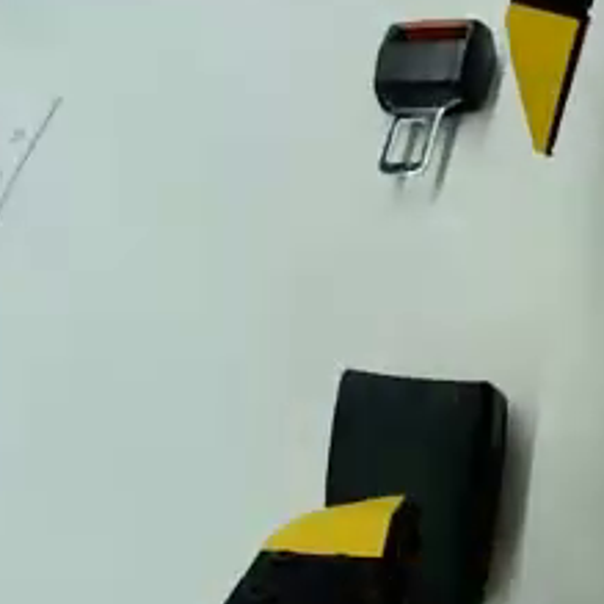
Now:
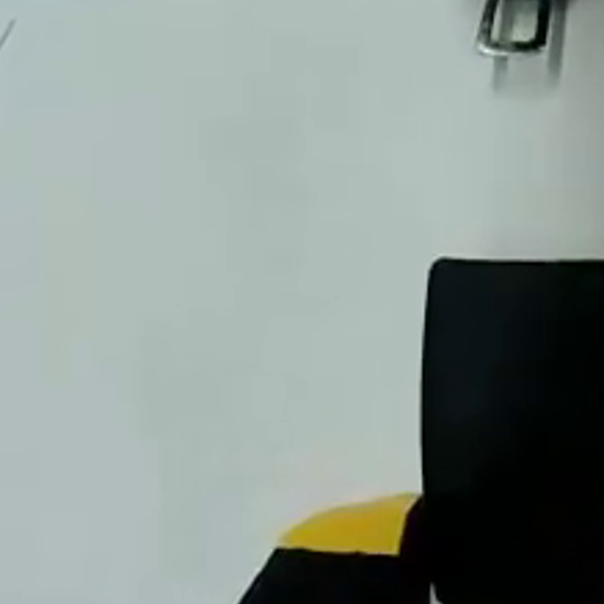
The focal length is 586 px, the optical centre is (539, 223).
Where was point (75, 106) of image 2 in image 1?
[114, 174]
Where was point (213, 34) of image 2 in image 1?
[228, 128]
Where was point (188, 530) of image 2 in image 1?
[177, 518]
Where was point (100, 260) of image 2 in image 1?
[129, 307]
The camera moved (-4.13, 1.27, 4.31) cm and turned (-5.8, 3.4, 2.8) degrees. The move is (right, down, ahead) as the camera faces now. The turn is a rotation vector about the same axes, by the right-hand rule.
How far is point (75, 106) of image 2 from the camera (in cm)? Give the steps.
Same point in image 1: (114, 174)
Lens distortion: too large to triangulate
Depth by eye ≈ 20.2 cm
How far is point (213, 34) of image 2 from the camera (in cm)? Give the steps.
Same point in image 1: (228, 128)
Lens distortion: too large to triangulate
Depth by eye ≈ 21.1 cm
